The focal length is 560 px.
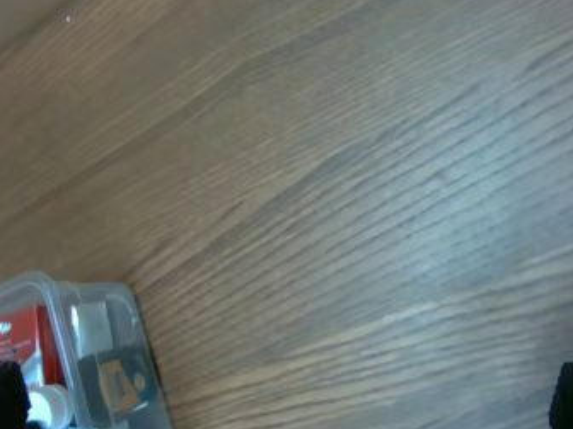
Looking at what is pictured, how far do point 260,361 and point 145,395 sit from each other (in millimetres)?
95

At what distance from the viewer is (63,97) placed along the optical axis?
20.31 inches

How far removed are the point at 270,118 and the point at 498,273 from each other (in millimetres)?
200

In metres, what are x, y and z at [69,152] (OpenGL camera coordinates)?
(-0.202, 0.058, -0.510)

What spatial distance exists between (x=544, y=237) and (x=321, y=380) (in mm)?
181

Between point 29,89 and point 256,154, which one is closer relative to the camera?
point 256,154

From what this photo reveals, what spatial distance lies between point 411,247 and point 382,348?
0.073 metres

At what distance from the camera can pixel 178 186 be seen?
0.461m

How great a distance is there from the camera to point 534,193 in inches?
13.91

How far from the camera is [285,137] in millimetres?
424

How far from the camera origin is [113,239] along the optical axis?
0.484m

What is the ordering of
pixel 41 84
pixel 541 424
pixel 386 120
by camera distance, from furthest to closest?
1. pixel 41 84
2. pixel 386 120
3. pixel 541 424

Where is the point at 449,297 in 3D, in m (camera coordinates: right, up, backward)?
(0.108, -0.055, -0.372)

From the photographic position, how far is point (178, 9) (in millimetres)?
470

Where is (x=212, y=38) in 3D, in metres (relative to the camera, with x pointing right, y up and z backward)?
(-0.062, 0.147, -0.454)

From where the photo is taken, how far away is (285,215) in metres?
0.421

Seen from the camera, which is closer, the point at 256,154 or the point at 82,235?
the point at 256,154

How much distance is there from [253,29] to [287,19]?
0.030m

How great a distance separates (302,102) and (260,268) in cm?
13.1

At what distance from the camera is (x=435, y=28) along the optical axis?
0.382 meters

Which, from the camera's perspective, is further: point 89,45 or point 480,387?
point 89,45

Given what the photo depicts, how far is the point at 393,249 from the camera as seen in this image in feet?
1.272

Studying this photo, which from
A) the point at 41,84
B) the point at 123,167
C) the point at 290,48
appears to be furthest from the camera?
the point at 41,84
